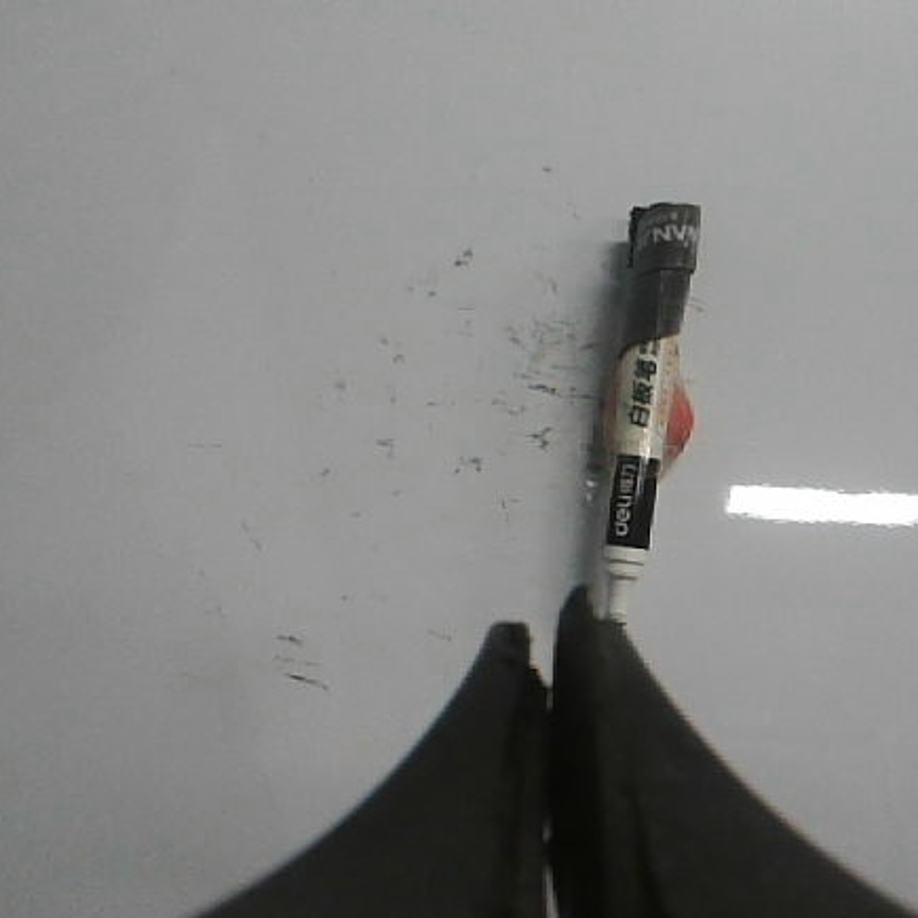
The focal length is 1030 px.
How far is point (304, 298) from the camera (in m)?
0.34
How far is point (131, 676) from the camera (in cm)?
32.4
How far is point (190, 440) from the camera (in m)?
0.33
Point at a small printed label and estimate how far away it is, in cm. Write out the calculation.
Location: (636, 473)
Opposite edges: (626, 545), (637, 457)
Size in the image = √((637 - 626)² + (545 - 457)²) = 89 px
Physical size ≈ 2.7 cm
Distance = focal length · physical size / size in the image = 1030 · 2.7 / 89 = 31.2 cm
